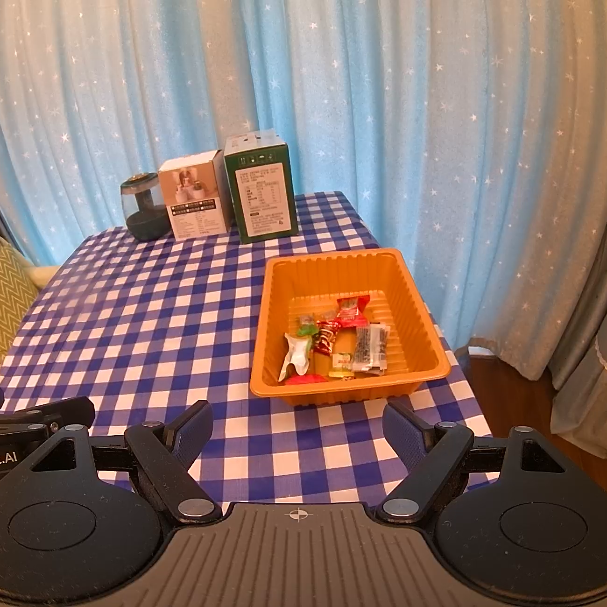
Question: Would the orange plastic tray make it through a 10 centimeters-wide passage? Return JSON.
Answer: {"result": false}

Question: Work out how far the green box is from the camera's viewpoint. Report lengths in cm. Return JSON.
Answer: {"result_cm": 63.3}

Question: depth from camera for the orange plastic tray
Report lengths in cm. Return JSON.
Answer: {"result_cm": 56.1}

